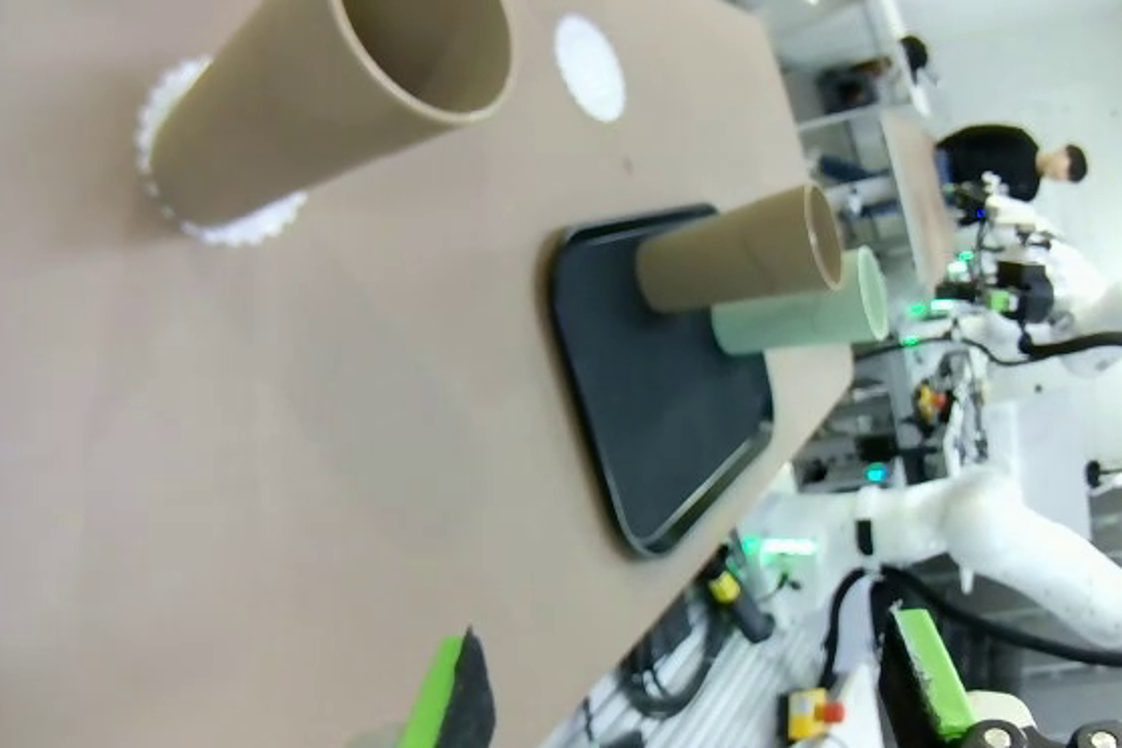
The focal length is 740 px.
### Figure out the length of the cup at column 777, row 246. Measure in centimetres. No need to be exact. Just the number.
17

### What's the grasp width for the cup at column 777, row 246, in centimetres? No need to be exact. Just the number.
7

